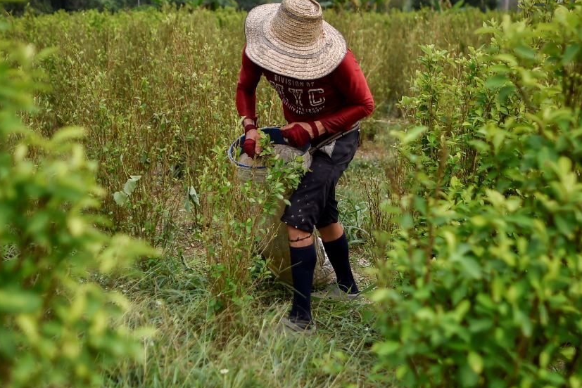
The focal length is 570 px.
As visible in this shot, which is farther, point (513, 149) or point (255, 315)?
point (255, 315)

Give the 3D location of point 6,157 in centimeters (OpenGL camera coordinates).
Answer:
(-61, 8, -119)

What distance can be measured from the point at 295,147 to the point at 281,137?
19 centimetres

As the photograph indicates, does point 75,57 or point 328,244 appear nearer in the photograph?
point 328,244

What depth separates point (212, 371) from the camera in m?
2.12

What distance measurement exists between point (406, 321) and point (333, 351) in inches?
47.0

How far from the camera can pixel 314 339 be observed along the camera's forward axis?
2.57 metres

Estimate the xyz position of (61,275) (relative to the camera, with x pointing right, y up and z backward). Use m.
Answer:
(-0.56, -0.20, -1.35)

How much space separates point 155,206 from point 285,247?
813 mm

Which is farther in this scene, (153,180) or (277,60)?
(153,180)

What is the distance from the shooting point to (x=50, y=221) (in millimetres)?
1531

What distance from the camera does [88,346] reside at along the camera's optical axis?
123cm

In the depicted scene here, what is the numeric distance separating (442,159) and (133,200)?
1939 mm

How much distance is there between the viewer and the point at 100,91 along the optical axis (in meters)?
3.56

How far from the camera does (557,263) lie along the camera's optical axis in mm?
1400

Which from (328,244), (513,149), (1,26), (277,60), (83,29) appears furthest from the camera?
(83,29)

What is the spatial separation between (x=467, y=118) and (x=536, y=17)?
3.12 feet

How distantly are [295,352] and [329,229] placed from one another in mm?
790

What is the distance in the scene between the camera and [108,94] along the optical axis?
148 inches

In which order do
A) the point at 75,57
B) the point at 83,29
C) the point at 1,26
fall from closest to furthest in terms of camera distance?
the point at 1,26 → the point at 75,57 → the point at 83,29

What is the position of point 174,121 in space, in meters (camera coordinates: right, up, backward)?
(-0.75, 0.47, -3.67)

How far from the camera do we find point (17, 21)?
6.82 meters

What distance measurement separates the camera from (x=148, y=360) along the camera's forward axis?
2131 mm
